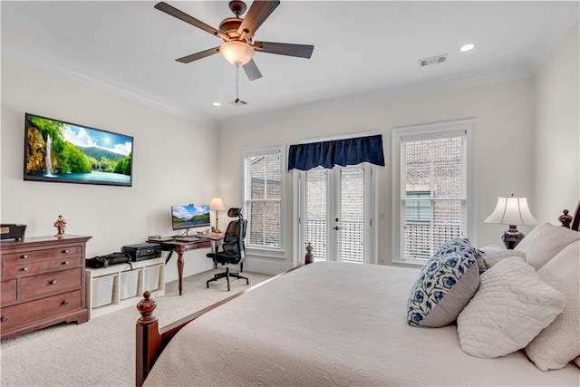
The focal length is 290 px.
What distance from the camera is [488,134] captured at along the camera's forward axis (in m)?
3.53

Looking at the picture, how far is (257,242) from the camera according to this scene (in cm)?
524

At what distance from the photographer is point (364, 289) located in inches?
76.9

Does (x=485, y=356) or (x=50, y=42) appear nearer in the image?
(x=485, y=356)

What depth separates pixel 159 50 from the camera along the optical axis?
303 cm

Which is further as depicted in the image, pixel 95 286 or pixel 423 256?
pixel 423 256

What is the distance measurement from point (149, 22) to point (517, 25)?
3.27 m

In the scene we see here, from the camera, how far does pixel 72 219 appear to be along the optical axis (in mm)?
3430

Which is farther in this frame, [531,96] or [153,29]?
[531,96]

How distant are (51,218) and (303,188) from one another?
331 centimetres

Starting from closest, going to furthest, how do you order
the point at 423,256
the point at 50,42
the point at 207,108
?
1. the point at 50,42
2. the point at 423,256
3. the point at 207,108

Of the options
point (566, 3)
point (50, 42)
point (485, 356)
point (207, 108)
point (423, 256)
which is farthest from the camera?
point (207, 108)

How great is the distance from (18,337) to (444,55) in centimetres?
502

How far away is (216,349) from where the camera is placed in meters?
1.26

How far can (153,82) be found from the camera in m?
3.82

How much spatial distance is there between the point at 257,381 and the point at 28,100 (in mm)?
3700

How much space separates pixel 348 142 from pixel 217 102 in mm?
2177

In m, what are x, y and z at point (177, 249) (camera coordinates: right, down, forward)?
(-1.54, 0.77, 3.96)

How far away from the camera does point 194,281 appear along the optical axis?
15.1 ft

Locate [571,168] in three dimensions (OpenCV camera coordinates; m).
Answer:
(2.39, -0.22, 2.46)

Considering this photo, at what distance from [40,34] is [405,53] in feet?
11.8

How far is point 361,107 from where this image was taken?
4.35m

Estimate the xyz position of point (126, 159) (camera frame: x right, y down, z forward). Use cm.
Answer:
(-223, -46, 397)
